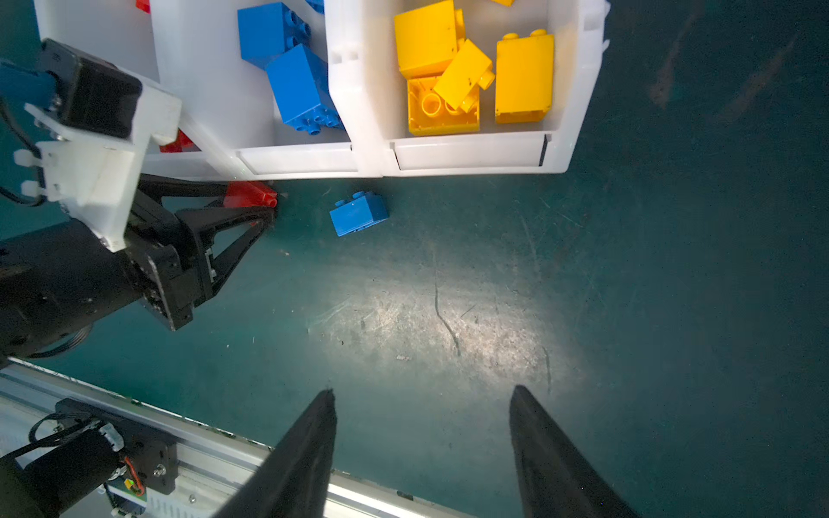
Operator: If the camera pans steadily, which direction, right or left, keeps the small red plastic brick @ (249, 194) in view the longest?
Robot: Left
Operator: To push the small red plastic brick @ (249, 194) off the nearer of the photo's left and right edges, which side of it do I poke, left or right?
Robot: Right
